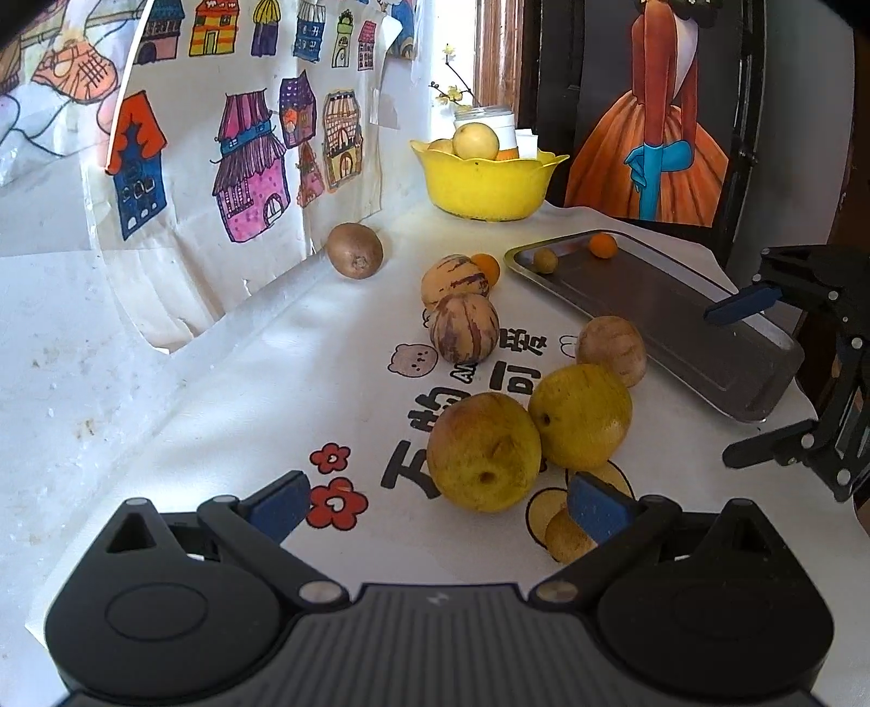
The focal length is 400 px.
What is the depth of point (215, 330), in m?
0.25
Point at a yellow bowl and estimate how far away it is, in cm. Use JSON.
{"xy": [484, 190], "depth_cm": 46.3}
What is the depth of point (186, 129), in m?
0.17
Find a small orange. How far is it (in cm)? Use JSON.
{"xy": [602, 244], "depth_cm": 41.7}
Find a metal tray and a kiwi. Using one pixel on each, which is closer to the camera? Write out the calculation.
Metal tray: at (741, 366), depth ≈ 28.5 cm
Kiwi: at (354, 249), depth ≈ 34.5 cm
Compare the depths: 28.5 < 34.5
Answer: metal tray
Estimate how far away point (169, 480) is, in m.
0.18
